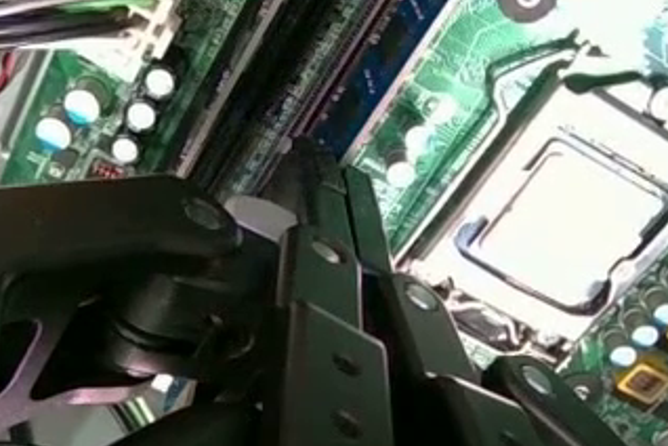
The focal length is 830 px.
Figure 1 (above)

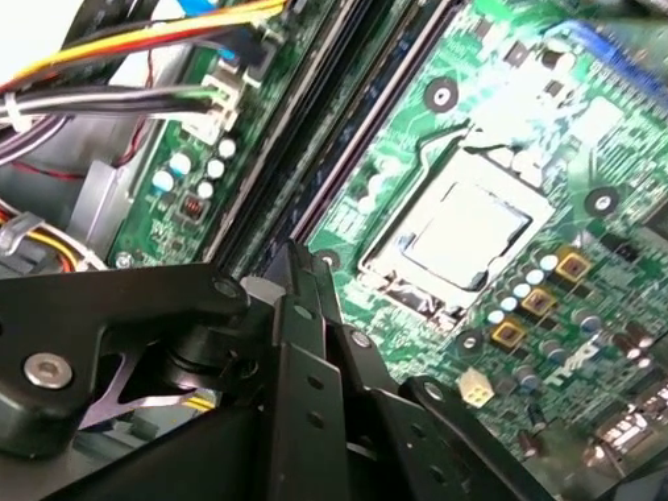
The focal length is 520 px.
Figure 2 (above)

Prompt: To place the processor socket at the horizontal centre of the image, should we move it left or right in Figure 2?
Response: left

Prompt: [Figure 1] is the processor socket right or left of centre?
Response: right

